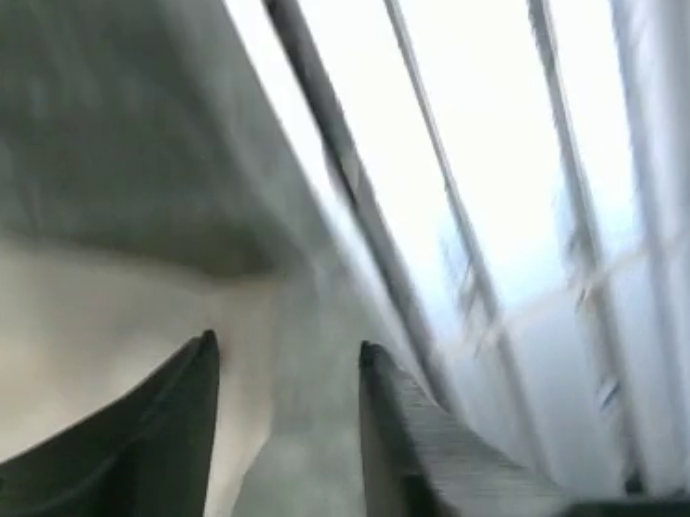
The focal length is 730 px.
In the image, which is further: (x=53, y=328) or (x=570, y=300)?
(x=570, y=300)

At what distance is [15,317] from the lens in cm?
15.2

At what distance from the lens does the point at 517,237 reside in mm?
178

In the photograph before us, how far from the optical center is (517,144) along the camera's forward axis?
0.542 feet

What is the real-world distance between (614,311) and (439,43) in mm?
93

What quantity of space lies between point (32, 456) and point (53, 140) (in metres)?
0.072

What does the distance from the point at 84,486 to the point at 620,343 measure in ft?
0.547

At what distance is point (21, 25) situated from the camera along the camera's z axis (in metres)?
0.126

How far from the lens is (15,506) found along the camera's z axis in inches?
2.48

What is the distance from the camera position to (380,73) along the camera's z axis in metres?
0.148

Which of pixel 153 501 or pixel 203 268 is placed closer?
pixel 153 501

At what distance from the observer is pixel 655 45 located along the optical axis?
161 mm

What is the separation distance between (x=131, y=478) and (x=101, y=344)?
0.083 metres

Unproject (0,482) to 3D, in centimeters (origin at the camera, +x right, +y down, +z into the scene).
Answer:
(-3.6, 2.4, 7.5)

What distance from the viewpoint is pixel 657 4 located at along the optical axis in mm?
156

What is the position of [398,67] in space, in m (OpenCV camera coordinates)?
(0.011, -0.039, 0.149)

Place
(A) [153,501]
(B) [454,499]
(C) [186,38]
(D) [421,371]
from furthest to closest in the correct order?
(D) [421,371]
(C) [186,38]
(A) [153,501]
(B) [454,499]

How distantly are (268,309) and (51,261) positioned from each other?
0.049 meters

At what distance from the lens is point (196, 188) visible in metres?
0.149

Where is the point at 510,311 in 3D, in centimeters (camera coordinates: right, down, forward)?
(4.2, 1.4, 18.9)

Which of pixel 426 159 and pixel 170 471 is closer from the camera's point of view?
pixel 170 471

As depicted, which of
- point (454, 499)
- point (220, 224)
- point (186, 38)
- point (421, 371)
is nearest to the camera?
point (454, 499)

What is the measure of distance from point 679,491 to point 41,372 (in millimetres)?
207
